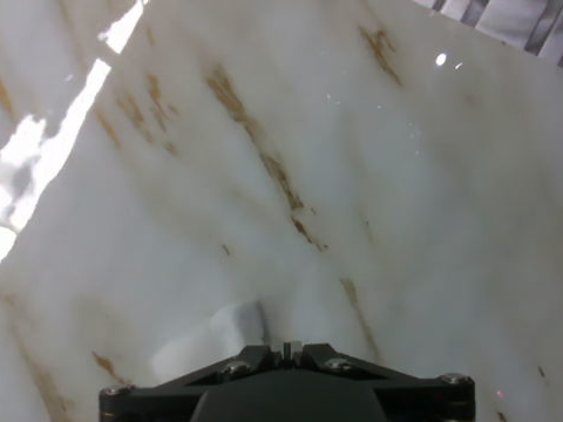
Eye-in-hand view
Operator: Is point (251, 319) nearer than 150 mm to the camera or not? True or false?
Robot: false
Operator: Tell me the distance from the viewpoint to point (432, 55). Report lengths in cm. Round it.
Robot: 31
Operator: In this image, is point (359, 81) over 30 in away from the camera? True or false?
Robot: false
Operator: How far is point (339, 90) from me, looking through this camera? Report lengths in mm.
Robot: 317
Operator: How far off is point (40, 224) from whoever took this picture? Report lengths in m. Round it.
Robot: 0.33
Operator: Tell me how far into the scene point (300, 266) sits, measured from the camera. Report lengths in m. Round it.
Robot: 0.32
